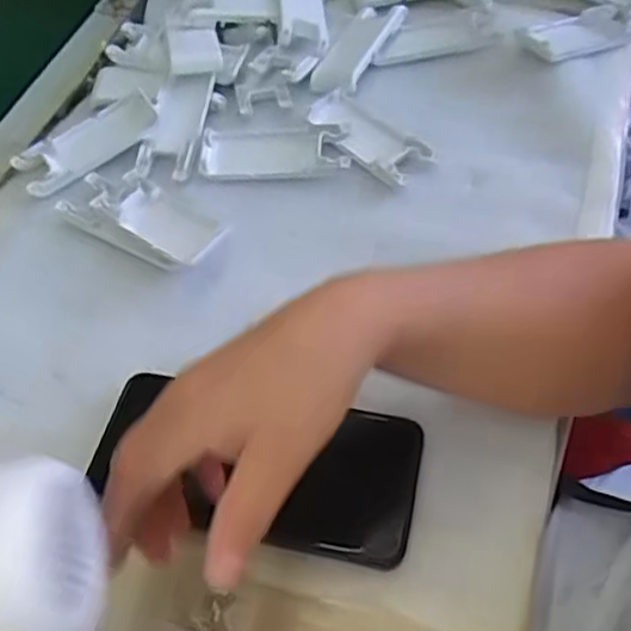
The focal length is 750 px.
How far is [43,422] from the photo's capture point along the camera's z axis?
0.426m

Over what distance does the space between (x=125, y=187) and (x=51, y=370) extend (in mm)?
136

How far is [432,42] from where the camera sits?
22.33 inches

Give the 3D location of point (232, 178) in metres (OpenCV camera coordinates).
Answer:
(-0.057, -0.094, 0.514)

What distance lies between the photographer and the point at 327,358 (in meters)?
0.298

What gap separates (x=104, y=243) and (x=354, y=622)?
279 mm

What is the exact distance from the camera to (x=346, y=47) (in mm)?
573

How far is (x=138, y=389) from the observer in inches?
16.65

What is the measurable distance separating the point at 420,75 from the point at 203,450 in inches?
14.54

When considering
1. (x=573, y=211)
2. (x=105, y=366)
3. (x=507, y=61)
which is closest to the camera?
(x=105, y=366)

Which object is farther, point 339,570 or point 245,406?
point 339,570

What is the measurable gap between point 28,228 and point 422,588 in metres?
0.340

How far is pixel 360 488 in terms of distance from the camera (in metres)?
0.406

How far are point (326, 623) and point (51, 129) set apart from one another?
0.422 metres

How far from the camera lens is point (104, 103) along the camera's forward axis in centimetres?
55.7

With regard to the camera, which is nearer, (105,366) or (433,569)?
(433,569)

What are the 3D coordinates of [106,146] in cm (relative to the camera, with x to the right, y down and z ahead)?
(-14.9, -12.1, 53.4)

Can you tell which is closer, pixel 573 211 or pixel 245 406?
pixel 245 406

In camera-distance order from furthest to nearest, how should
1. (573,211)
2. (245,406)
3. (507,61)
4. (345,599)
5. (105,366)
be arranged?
1. (507,61)
2. (573,211)
3. (105,366)
4. (345,599)
5. (245,406)

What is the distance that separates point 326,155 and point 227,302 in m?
0.136

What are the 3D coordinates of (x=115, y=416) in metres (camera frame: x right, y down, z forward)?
(-0.112, 0.057, 0.423)

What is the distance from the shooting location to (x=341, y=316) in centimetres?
29.9

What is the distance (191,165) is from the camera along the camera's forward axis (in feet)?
1.691
